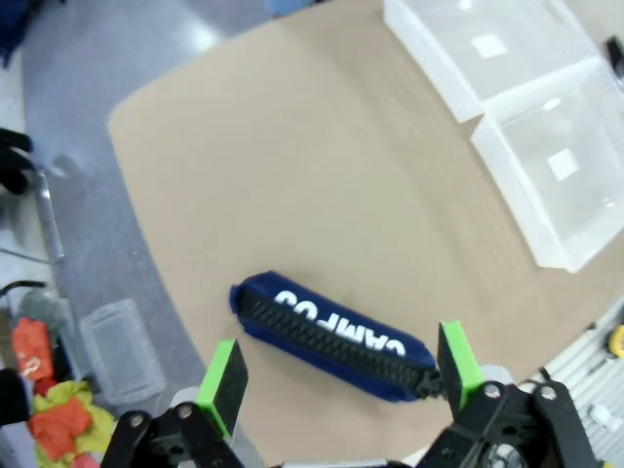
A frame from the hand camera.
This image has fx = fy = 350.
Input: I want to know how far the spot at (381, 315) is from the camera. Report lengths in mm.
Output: Roughly 392 millimetres.
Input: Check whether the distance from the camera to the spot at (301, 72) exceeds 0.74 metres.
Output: no
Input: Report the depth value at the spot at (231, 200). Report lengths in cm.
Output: 41 centimetres, roughly.
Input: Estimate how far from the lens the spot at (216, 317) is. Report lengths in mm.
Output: I'd say 392 millimetres.
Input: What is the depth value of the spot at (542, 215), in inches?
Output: It's 13 inches away.
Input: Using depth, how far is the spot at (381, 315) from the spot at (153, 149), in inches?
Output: About 14 inches, straight-line.
